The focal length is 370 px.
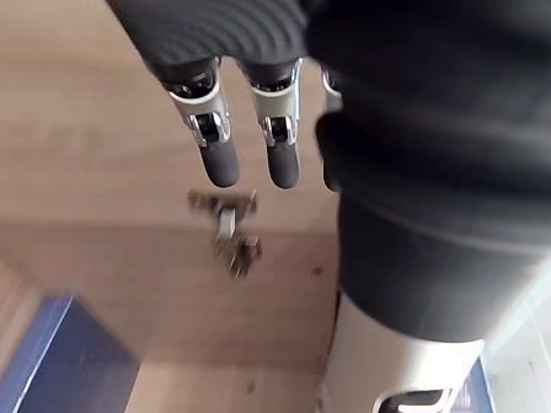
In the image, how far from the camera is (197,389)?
0.574 metres

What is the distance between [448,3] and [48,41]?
303 mm

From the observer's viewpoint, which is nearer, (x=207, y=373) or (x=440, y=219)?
(x=440, y=219)

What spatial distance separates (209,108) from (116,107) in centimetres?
18.2

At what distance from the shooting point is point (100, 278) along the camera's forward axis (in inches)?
17.69

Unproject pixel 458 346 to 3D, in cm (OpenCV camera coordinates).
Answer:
(3.3, 2.5, 6.1)

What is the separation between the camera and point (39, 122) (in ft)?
1.056

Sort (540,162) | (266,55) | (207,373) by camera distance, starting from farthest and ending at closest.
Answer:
(207,373), (266,55), (540,162)

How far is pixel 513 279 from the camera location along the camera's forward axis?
0.055m

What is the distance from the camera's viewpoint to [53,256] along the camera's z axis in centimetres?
42.9

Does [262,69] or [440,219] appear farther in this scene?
[262,69]

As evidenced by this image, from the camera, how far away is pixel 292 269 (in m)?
0.383

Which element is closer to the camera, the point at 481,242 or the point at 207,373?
the point at 481,242

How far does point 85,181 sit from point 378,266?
1.126ft

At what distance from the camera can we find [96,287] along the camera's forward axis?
46.4 cm

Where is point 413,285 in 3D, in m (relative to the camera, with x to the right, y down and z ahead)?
(0.021, 0.012, 0.055)

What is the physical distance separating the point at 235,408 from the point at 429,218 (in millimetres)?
591

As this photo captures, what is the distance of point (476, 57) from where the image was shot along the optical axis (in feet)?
0.148

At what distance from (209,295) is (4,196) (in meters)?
0.211

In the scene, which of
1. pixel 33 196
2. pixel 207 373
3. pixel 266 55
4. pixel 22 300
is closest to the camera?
pixel 266 55

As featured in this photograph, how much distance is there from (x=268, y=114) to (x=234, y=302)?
33.2 cm

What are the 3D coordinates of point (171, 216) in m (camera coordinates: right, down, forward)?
(-0.094, 0.011, 0.359)

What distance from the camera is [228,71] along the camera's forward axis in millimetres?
271
